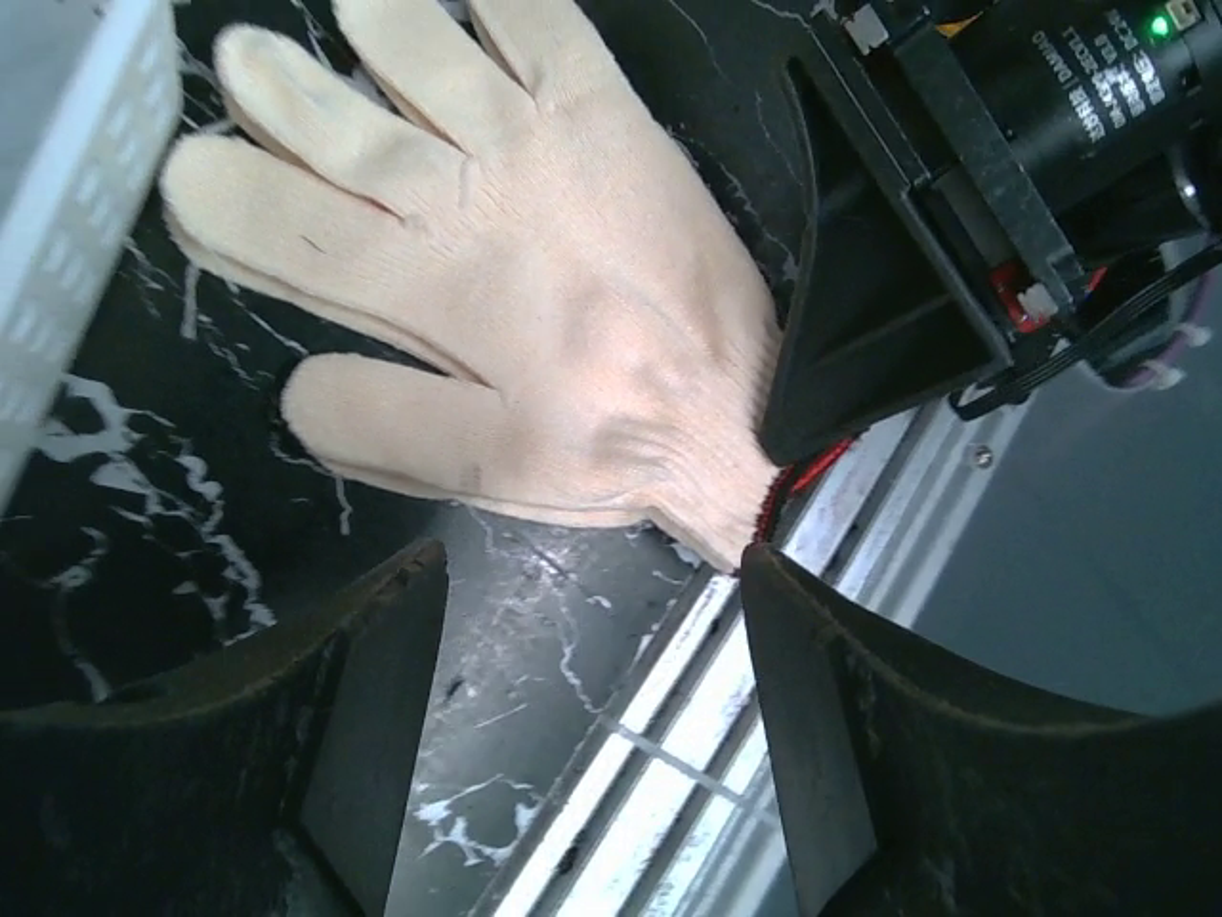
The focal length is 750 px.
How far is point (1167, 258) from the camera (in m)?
0.302
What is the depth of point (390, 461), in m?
0.207
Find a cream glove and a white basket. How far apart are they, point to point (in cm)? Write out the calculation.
Cream glove: pixel (520, 230), depth ≈ 22.4 cm
White basket: pixel (83, 144), depth ≈ 11.9 cm
Gap across the image ≈ 6.3 cm
Depth gap = 22.4 − 11.9 = 10.5 cm
Total distance = √(gap across the image² + depth gap²) = √(6.3² + 10.5²) = 12.2 cm
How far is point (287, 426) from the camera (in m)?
0.208
